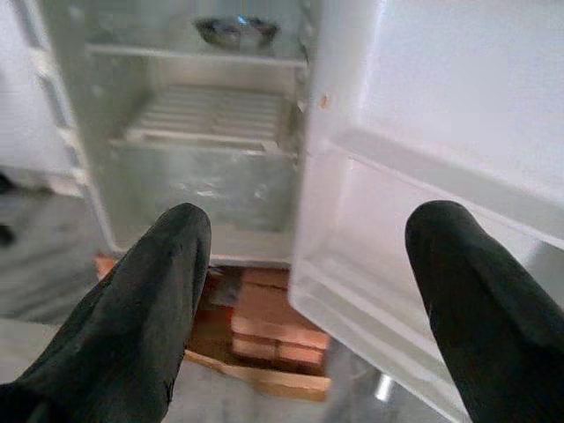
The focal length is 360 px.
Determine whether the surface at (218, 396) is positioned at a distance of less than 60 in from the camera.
Yes

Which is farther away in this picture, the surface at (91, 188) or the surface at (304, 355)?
surface at (304, 355)

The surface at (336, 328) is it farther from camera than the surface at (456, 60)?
Yes

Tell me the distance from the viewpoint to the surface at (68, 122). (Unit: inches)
22.7

